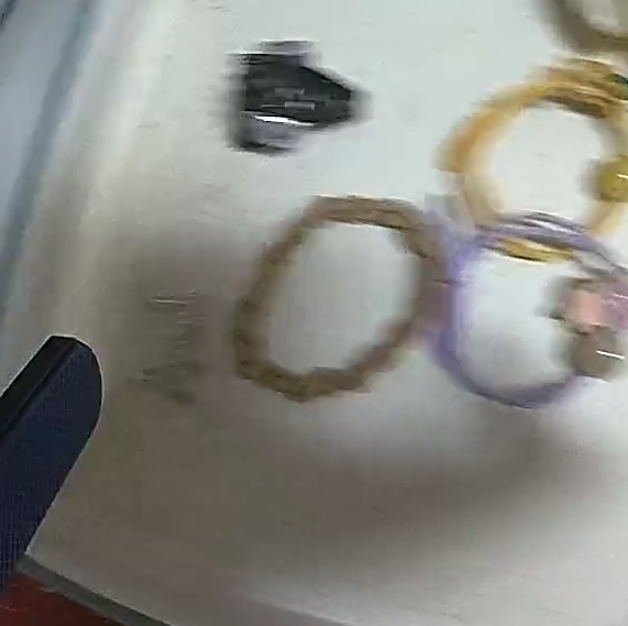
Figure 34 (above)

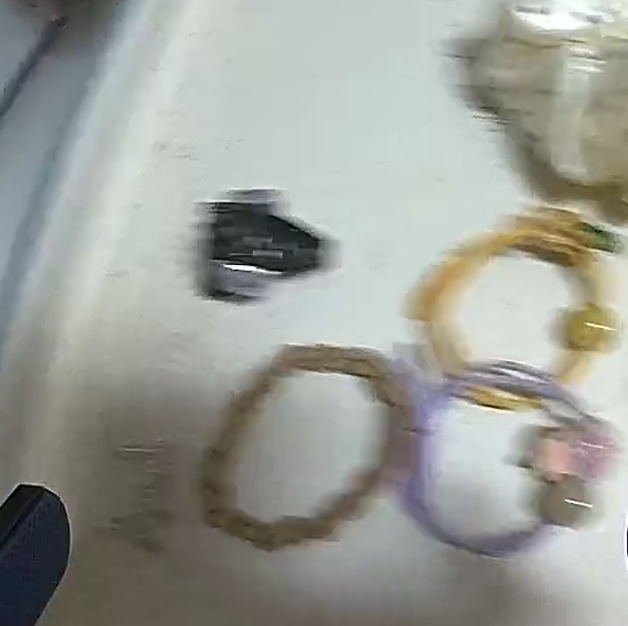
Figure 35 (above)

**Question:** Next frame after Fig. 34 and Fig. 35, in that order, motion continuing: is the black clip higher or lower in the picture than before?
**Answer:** Lower

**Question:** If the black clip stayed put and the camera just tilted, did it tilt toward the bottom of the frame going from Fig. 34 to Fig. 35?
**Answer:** No

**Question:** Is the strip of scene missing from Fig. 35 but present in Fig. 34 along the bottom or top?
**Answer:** Bottom

